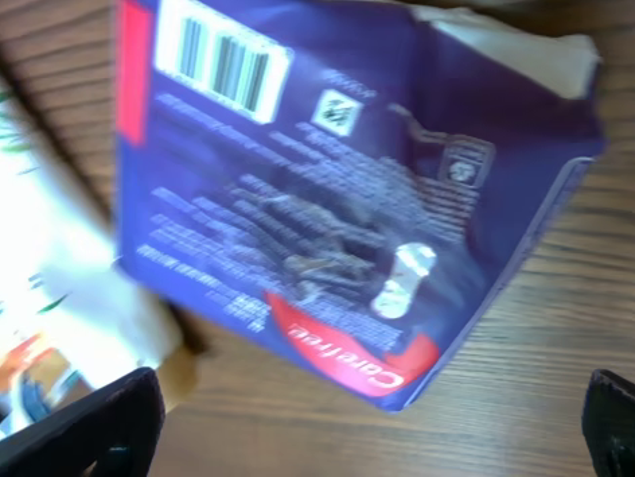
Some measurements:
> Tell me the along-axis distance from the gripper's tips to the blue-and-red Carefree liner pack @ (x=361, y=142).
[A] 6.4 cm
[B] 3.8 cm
[B] 3.8 cm
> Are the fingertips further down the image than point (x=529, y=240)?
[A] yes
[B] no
[A] yes
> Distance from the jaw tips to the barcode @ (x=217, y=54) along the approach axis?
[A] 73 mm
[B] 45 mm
[B] 45 mm
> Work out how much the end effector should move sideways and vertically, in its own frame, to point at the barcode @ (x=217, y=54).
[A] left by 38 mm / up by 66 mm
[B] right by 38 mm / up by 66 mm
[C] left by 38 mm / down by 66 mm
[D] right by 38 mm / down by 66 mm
[A] left by 38 mm / up by 66 mm
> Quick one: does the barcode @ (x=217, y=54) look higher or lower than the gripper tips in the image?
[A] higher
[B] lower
[A] higher
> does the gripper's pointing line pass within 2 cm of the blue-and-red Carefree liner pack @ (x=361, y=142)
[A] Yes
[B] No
[B] No
